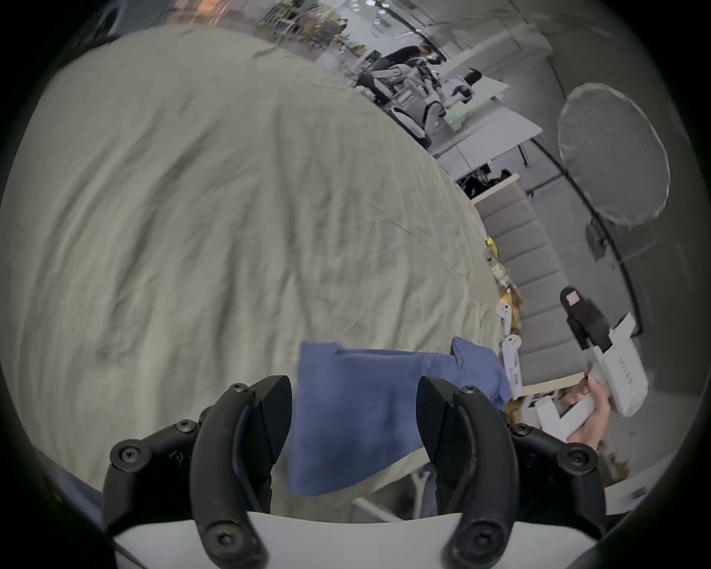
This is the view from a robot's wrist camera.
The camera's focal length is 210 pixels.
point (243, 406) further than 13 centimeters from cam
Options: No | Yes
No

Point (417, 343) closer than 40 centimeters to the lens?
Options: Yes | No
Yes

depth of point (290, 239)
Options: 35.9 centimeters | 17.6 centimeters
17.6 centimeters

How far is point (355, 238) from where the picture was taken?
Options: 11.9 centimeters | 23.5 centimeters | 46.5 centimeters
23.5 centimeters

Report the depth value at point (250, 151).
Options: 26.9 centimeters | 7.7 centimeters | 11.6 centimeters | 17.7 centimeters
17.7 centimeters

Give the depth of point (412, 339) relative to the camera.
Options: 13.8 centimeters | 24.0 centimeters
24.0 centimeters

